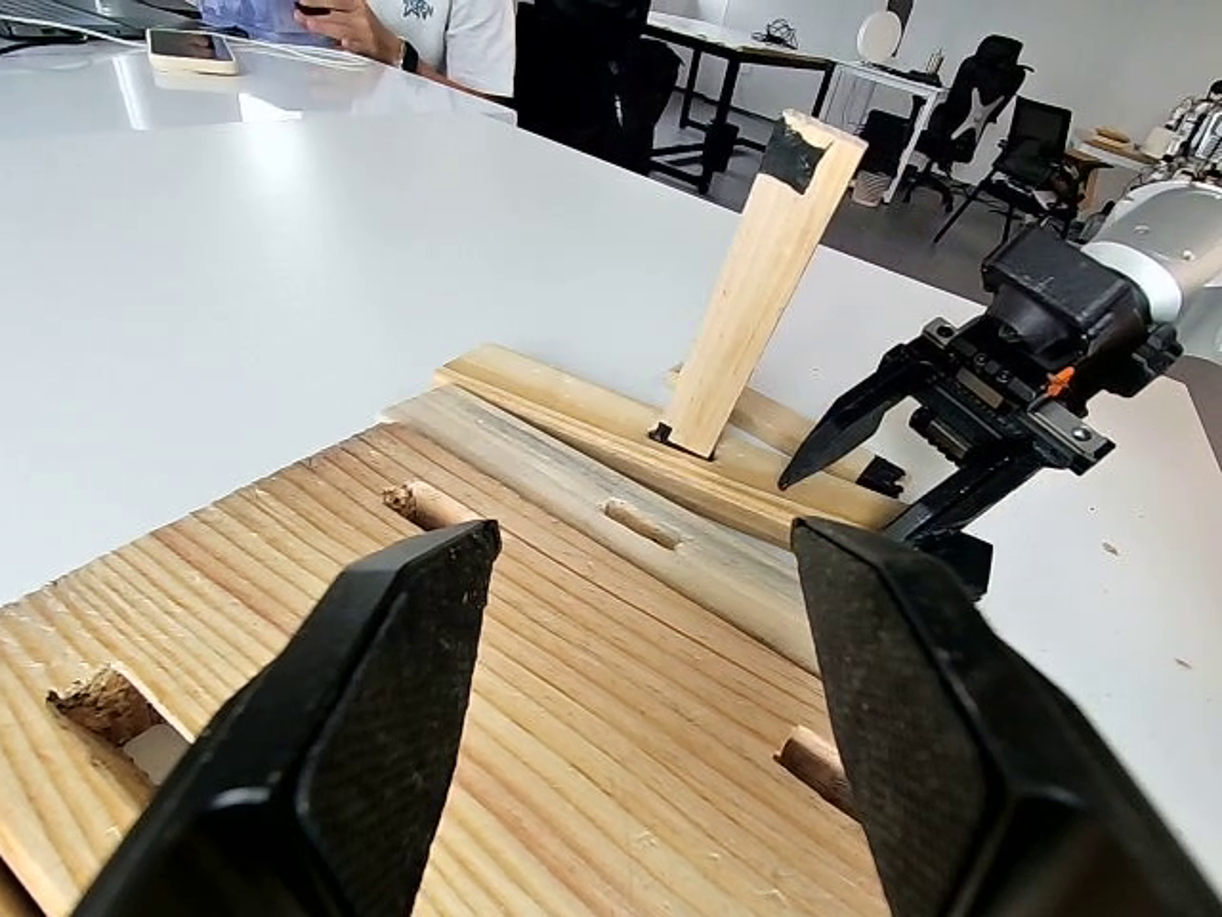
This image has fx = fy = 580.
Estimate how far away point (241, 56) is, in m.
0.763
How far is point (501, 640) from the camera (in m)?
0.157
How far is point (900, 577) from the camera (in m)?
0.069
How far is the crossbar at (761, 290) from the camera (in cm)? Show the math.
Actual size ≈ 2.7 cm
Endpoints: (721, 272), (789, 303)
Size in the image = √((789 - 721)² + (303 - 272)²) = 75 px
Distance = focal length · actual size / size in the image = 580 · 2.7 / 75 = 20.9 cm
